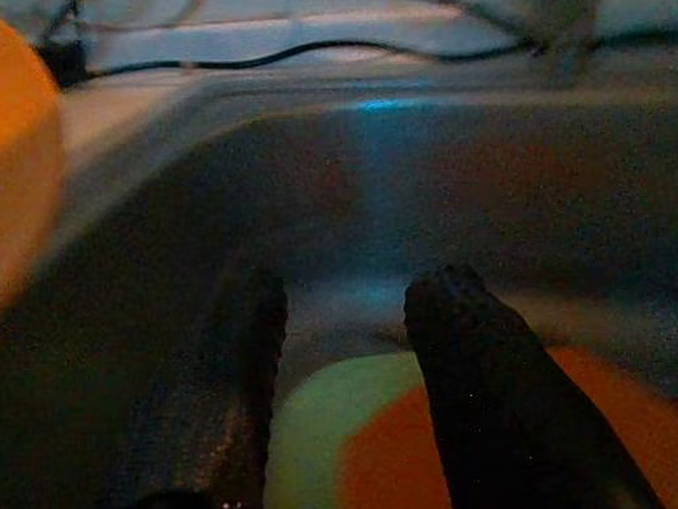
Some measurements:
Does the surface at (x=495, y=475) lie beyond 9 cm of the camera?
no
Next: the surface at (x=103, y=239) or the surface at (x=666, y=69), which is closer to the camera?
the surface at (x=103, y=239)
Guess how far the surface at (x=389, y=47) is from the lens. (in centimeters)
39.5 cm
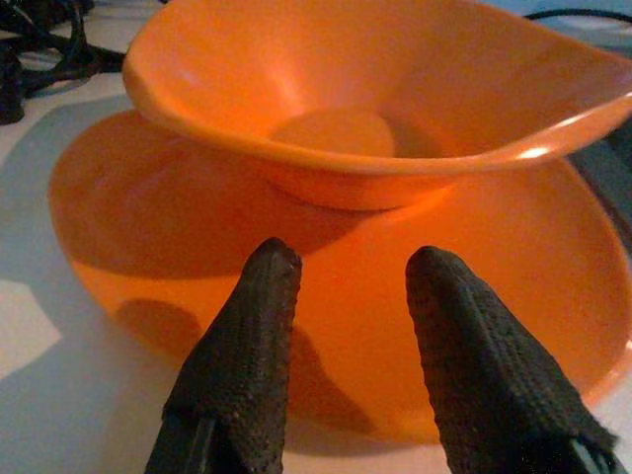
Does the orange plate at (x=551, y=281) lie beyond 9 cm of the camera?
yes
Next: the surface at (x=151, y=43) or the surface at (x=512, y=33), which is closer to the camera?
the surface at (x=151, y=43)
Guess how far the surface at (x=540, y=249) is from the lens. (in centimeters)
15.7 cm
